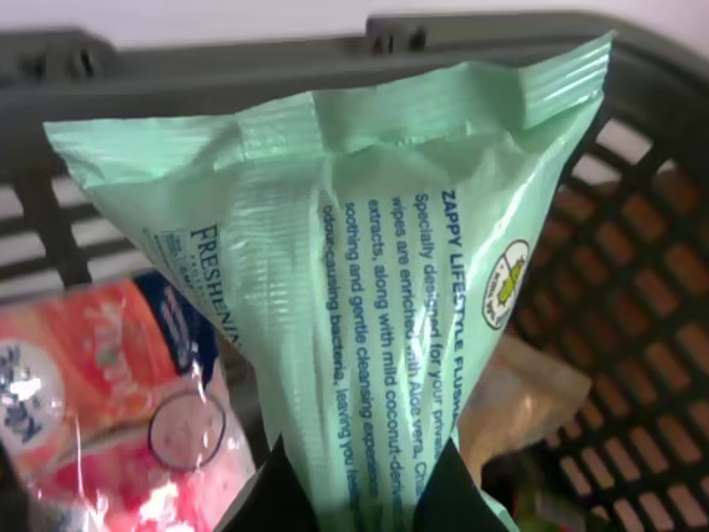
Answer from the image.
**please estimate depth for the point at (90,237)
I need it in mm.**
185

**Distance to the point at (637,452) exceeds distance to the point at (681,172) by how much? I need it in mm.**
52

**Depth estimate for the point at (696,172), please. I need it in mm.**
219

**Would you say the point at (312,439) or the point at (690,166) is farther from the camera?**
point at (690,166)

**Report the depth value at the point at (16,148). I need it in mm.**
146

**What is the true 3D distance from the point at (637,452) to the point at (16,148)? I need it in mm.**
333

